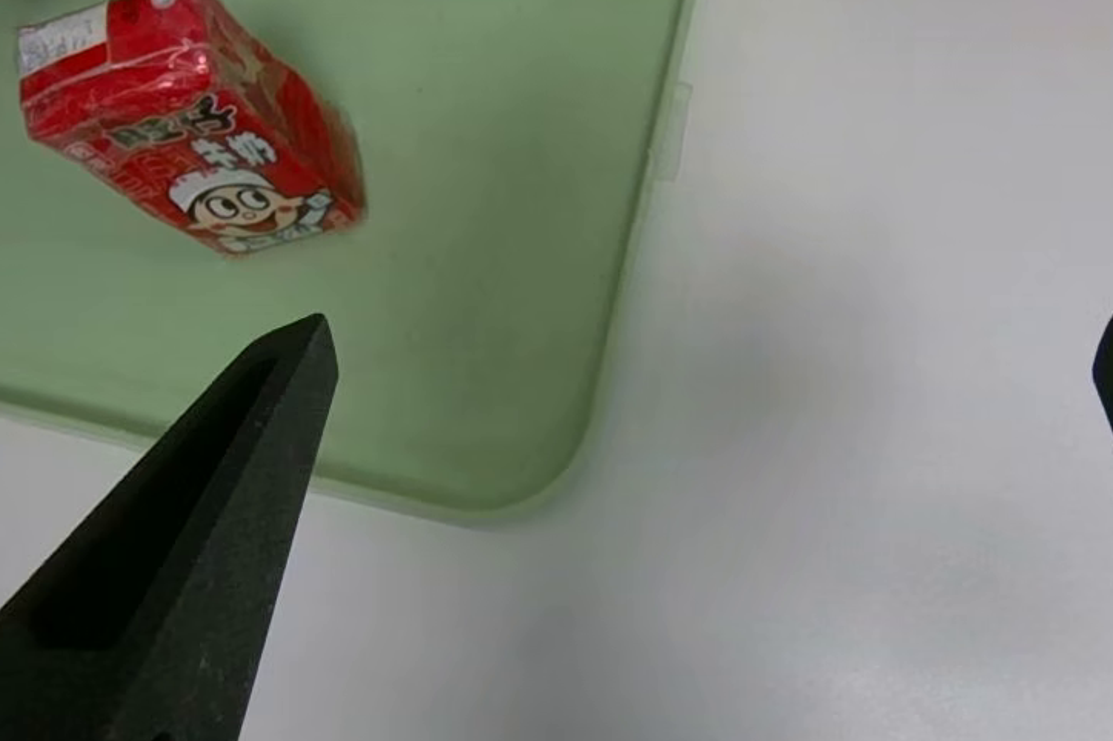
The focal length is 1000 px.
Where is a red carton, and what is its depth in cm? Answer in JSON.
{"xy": [163, 100], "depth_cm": 22.5}
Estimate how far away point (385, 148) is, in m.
0.309
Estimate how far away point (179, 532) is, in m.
0.085
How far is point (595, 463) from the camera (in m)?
0.288
